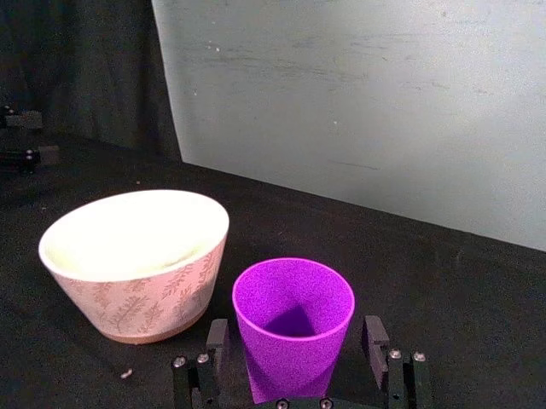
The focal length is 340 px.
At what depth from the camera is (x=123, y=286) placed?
0.20 meters

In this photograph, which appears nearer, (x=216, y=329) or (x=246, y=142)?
(x=216, y=329)

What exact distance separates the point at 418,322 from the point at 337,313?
125 mm

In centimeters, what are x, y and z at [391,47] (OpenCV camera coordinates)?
(22.6, -30.0, 63.4)

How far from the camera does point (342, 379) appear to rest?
235mm

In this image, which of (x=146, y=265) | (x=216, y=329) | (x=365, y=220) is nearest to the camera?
(x=216, y=329)

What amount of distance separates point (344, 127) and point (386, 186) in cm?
16.1

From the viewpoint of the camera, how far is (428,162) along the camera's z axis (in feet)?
2.23

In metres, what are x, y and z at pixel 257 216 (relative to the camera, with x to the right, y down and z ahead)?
(-0.019, 0.014, 0.431)

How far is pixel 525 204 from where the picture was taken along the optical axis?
622mm

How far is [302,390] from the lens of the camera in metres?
0.17

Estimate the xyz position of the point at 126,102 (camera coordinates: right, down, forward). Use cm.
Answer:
(-38.1, -26.9, 87.5)

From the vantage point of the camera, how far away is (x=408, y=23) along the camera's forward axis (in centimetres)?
60.5

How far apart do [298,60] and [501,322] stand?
2.075ft

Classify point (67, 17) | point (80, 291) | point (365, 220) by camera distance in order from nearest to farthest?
point (80, 291)
point (365, 220)
point (67, 17)

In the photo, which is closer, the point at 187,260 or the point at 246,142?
the point at 187,260

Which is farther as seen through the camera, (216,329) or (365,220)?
(365,220)

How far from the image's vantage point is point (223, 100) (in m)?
0.88

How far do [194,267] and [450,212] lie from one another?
2.097ft

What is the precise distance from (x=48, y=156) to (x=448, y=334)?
1.360 feet

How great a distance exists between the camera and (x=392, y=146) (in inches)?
27.67

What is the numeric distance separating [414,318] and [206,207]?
0.664ft

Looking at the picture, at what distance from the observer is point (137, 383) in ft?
0.73
